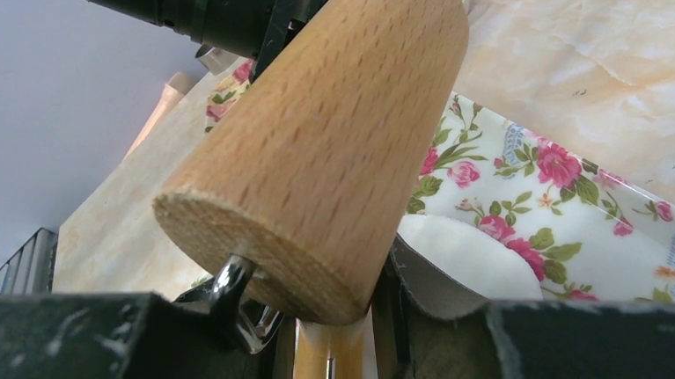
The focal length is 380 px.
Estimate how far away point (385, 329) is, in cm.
9.3
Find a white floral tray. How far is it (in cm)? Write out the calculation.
Position in the image: (611, 244)
Opposite edges: (543, 291), (605, 171)
Size in the image = sqrt((605 - 543)**2 + (291 - 171)**2) = 135 px
True size ~ 5.8 cm
Distance from the camera = focal length * true size / size in the image = 380 * 5.8 / 135 = 16.3 cm
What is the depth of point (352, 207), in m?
0.080
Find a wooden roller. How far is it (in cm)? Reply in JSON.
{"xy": [284, 194], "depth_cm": 7.4}
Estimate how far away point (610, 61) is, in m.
0.213
